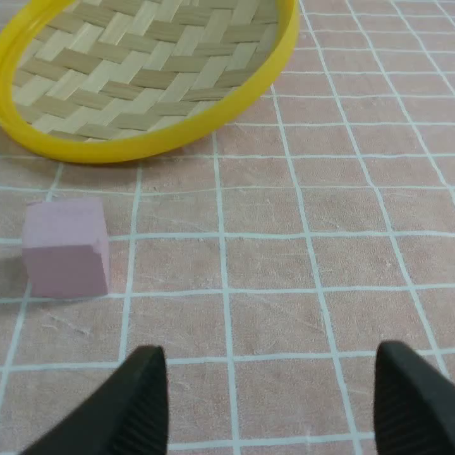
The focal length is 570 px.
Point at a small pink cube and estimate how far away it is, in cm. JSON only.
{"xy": [64, 237], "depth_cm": 26.0}
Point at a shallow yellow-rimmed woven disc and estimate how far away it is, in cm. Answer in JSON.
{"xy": [117, 76], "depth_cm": 41.3}
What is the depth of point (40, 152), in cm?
35.6
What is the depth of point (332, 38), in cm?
51.7
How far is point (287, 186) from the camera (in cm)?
35.3
